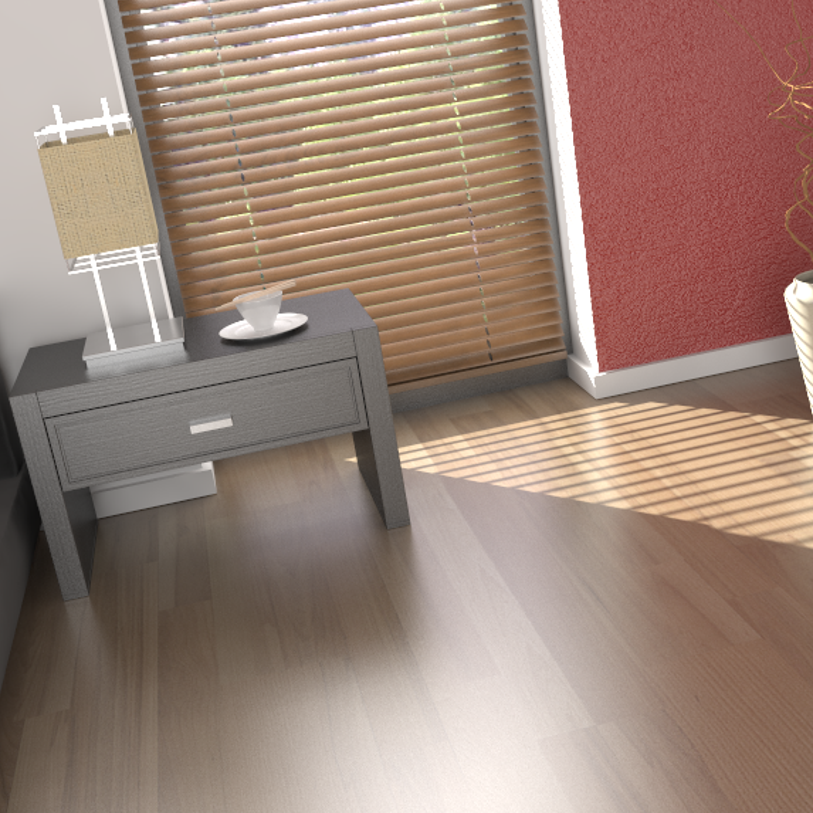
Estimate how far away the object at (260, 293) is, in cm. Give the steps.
Edges: (232, 302), (296, 284)
Real size: about 13.1 cm
Apparent size = sqrt((296 - 232)^2 + (302 - 284)^2) = 66 px
Focal length: about 1260 px
Depth = focal length * real size / apparent size = 1260 * 13.1 / 66 = 250.1 cm
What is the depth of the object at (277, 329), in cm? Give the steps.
Edges: (218, 336), (308, 318)
Real size: about 18.3 cm
Apparent size = sqrt((308 - 218)^2 + (336 - 318)^2) = 92 px
Depth = focal length * real size / apparent size = 1260 * 18.3 / 92 = 250.6 cm
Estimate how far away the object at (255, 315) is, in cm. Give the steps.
Edges: (234, 301), (281, 301)
Real size: about 9.5 cm
Apparent size = 281 - 234 = 47 px
Depth = focal length * real size / apparent size = 1260 * 9.5 / 47 = 254.7 cm
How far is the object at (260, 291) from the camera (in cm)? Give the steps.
Edges: (232, 302), (295, 284)
Real size: about 13.1 cm
Apparent size = sqrt((295 - 232)^2 + (302 - 284)^2) = 66 px
Depth = focal length * real size / apparent size = 1260 * 13.1 / 66 = 250.1 cm
